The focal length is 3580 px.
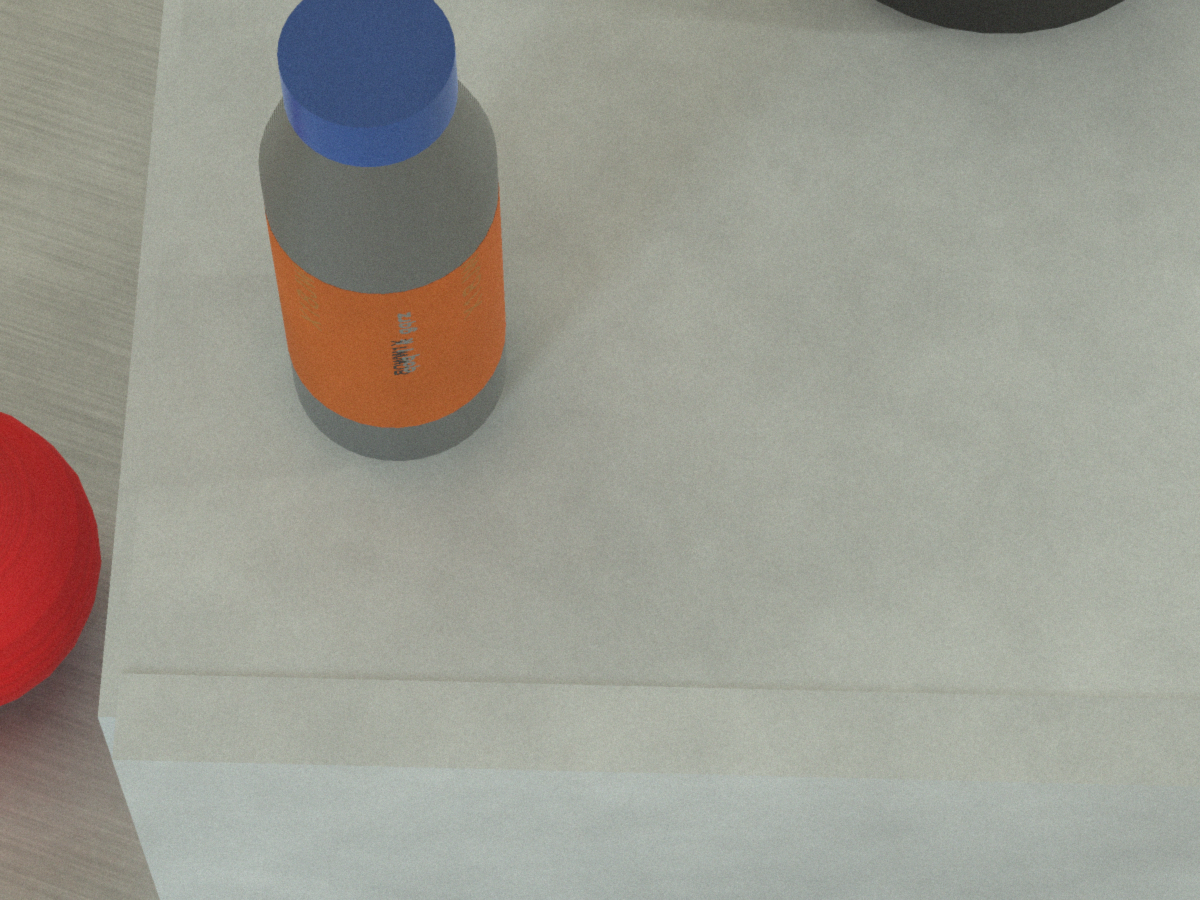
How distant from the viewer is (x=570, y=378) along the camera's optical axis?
706mm

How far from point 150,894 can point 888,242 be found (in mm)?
288

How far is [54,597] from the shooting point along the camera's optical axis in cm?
87.2

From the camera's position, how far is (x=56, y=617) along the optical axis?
0.875 metres

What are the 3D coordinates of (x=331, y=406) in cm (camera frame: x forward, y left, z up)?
(68.4, 5.1, 0.8)

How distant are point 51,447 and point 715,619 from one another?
0.264 metres

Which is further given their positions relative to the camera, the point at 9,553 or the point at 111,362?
the point at 111,362

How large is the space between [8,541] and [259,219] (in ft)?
0.568

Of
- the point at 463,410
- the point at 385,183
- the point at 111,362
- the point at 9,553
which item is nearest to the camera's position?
the point at 385,183

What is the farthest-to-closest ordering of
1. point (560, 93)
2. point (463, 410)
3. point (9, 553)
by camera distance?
point (9, 553) → point (560, 93) → point (463, 410)

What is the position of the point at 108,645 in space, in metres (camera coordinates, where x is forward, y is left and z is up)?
(0.681, 0.094, -0.037)

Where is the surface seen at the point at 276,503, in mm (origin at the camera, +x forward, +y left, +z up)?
(694, 63, -10)

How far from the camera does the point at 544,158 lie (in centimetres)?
72.8

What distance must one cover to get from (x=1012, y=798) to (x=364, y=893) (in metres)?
0.143

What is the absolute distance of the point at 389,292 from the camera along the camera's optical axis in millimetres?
636

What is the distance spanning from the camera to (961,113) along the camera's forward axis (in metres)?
0.732

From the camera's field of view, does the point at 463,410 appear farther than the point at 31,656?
No

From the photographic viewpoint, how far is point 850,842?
702 mm

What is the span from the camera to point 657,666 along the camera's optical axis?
68.0 cm

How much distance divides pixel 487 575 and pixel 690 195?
3.66 inches

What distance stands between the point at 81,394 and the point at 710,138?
0.281 metres

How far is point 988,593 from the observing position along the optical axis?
686 mm
